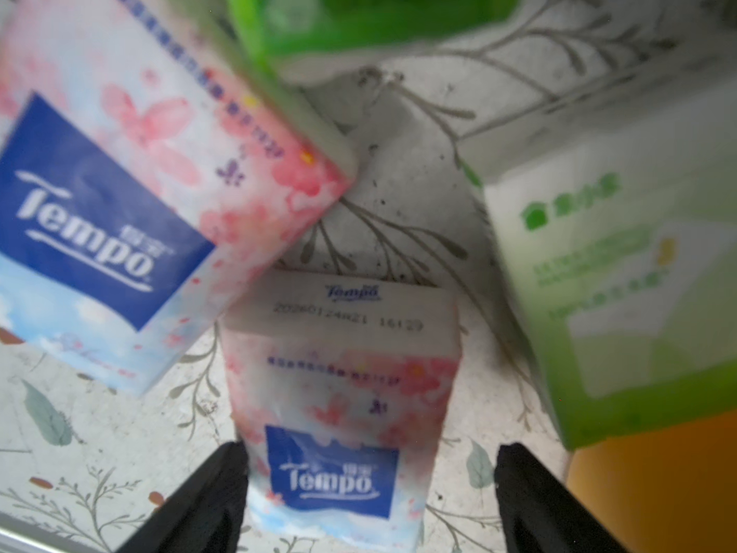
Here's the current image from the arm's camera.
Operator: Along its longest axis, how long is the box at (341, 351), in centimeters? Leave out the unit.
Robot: 7.2
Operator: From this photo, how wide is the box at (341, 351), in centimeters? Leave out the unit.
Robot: 5.1
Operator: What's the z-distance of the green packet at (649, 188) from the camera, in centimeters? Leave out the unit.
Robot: 6.0
